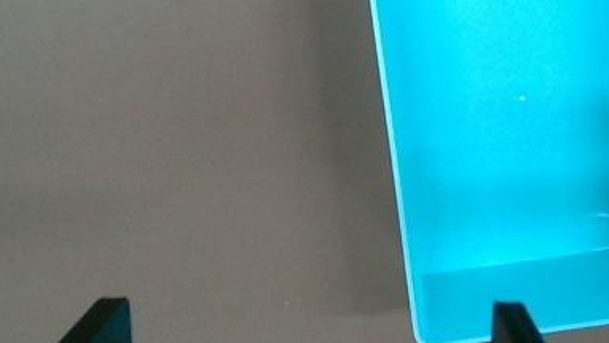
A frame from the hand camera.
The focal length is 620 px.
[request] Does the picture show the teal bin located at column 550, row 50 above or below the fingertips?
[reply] The teal bin located at column 550, row 50 appears above the fingertips in the picture.
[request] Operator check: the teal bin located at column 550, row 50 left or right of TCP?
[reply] It's right for the teal bin located at column 550, row 50.
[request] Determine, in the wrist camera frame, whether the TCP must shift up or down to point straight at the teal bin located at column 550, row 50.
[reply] I'd say up.
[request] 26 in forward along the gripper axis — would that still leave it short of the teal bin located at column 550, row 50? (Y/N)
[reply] N
